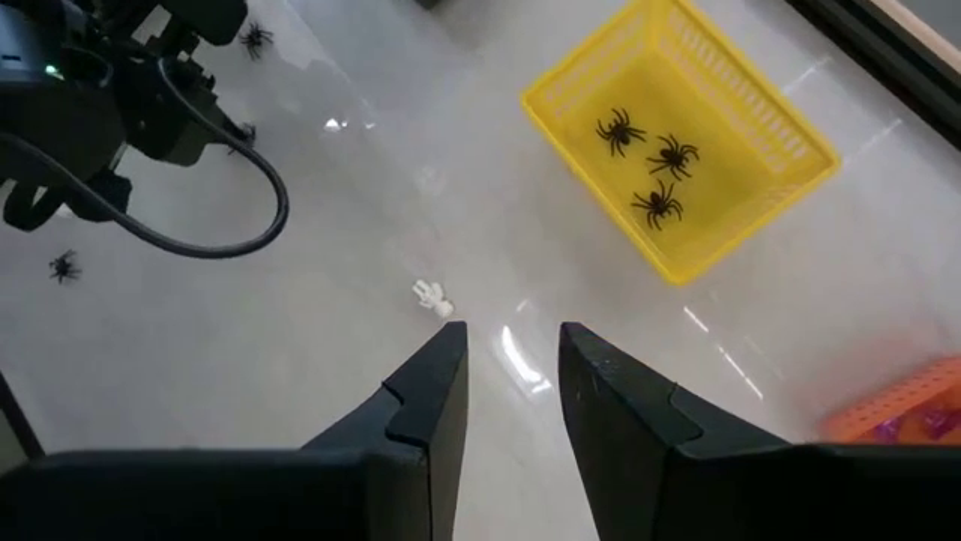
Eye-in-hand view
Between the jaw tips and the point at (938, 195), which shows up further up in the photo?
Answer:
The point at (938, 195) is further up in the photo.
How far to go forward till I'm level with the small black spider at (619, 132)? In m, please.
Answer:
About 0.255 m.
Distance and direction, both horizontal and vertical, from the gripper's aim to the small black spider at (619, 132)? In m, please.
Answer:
About 0.087 m to the right and 0.025 m up.
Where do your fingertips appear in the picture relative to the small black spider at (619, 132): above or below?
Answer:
The fingertips appear below the small black spider at (619, 132) in the picture.
